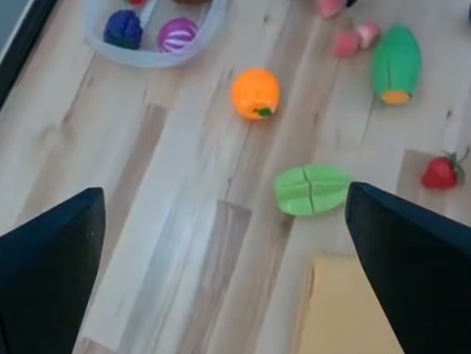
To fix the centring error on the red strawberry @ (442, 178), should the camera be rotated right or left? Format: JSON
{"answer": "right"}

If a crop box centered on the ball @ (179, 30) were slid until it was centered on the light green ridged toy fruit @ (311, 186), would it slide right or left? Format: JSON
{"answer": "right"}

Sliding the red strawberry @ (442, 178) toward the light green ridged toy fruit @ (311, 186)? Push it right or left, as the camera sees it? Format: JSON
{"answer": "left"}

